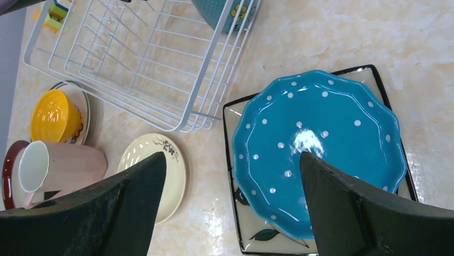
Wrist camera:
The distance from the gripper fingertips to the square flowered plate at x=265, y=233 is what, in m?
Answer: Estimated at 0.212 m.
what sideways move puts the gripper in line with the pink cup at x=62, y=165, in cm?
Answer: Around 28.1 cm to the left.
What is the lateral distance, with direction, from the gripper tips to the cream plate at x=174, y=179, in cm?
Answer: 10.2 cm to the left, more or less.
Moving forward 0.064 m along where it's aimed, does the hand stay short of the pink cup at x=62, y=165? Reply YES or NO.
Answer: YES.
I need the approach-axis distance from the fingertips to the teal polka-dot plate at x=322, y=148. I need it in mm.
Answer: Close to 84 mm.
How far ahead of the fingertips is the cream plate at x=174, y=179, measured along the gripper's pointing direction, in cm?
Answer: 10.6 cm ahead.
